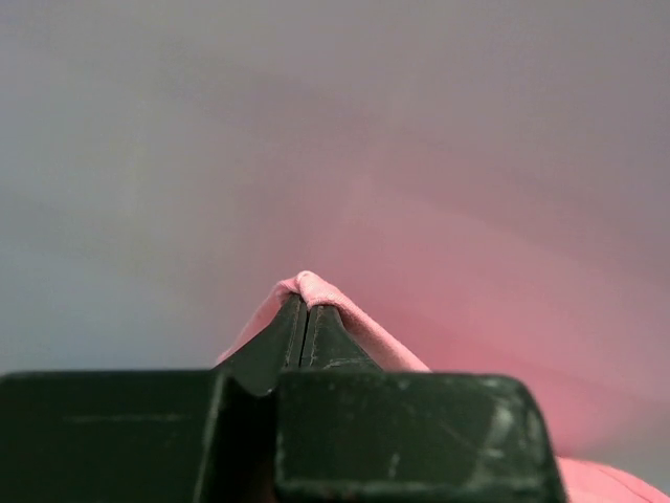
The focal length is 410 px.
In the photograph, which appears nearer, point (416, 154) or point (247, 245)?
point (416, 154)

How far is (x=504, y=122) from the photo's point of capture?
325 millimetres

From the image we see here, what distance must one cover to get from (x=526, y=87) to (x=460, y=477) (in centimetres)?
34.7

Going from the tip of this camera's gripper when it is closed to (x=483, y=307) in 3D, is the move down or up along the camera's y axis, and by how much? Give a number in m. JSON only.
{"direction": "down", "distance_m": 0.038}

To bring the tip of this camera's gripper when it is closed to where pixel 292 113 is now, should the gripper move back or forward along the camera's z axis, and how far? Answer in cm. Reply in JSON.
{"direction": "forward", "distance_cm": 18.1}

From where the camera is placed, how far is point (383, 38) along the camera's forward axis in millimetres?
298

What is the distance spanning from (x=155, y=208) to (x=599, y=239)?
41.4 centimetres

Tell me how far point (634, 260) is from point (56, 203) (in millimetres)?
554

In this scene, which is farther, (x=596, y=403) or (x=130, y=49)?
(x=596, y=403)

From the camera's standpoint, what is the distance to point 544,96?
1.030 feet

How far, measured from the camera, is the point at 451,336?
45.2 cm

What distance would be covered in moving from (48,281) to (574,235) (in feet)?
1.75

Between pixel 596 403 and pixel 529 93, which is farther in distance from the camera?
pixel 596 403

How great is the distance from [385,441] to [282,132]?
331mm

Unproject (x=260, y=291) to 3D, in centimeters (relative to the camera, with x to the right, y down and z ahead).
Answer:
(-7.0, 3.8, 43.1)

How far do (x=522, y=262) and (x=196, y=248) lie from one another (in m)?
0.32

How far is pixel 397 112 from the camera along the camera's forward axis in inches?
12.82

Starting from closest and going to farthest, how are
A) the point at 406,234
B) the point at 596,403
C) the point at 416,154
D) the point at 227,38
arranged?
the point at 227,38 → the point at 416,154 → the point at 406,234 → the point at 596,403

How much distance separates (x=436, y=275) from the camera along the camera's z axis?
0.41 m

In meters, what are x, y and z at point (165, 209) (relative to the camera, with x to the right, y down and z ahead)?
(-0.151, -0.043, 0.383)

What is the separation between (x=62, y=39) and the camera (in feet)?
1.01

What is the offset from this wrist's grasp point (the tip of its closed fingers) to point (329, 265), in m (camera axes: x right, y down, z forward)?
(0.007, -0.007, 0.259)

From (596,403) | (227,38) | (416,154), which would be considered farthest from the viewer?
(596,403)

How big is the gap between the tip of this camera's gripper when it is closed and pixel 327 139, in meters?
0.22

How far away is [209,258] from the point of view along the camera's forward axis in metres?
0.41

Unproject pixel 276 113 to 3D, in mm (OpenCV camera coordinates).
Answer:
(-41, -114, 331)

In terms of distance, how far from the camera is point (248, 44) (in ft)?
1.00
